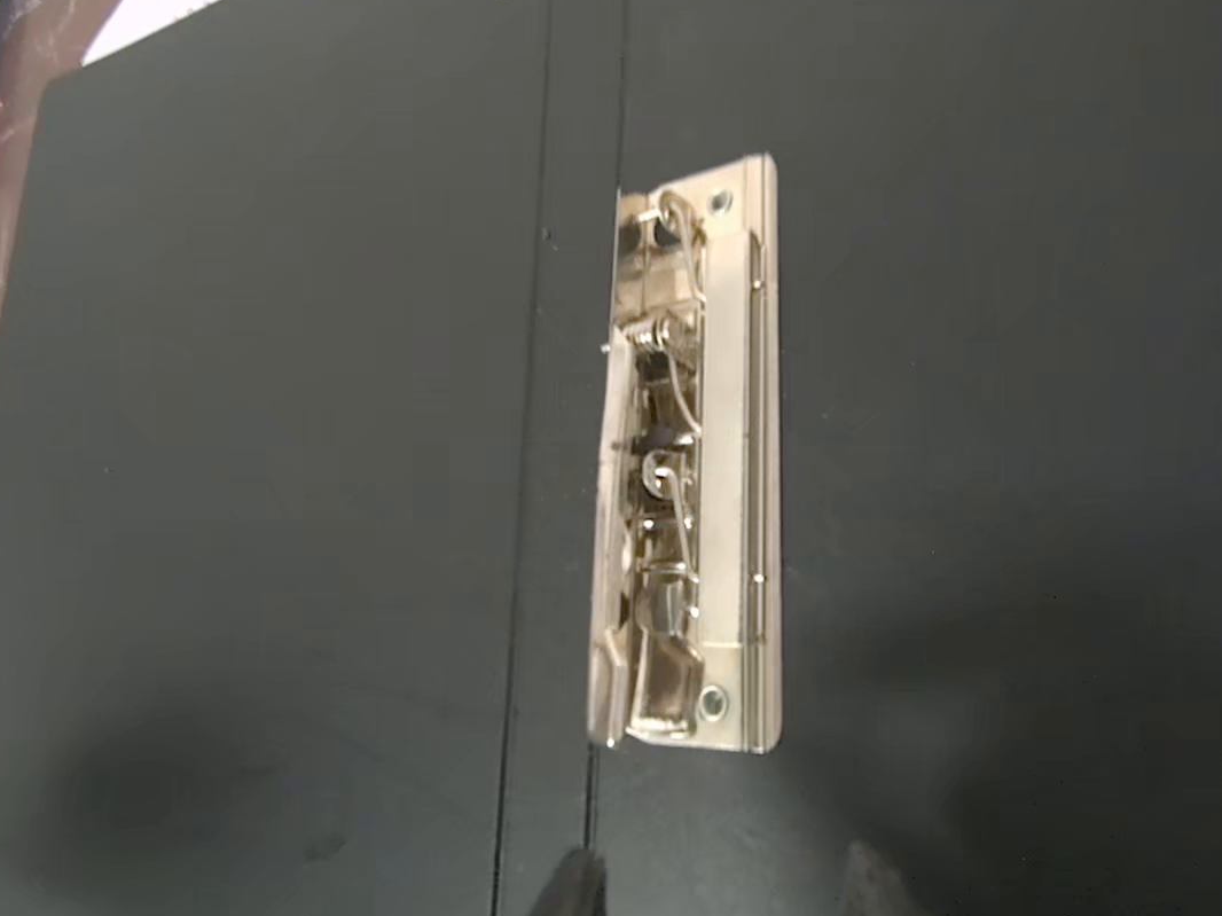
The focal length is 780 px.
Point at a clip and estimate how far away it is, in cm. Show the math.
Position in the image: (691, 464)
Opposite edges: (683, 179), (683, 746)
Size in pixels = 746 - 179 = 567 px
Real size: about 10.1 cm
Distance = focal length * real size / size in pixels = 780 * 10.1 / 567 = 13.9 cm
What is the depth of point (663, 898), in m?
0.13
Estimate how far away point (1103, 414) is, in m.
0.12
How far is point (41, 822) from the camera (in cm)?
20.7
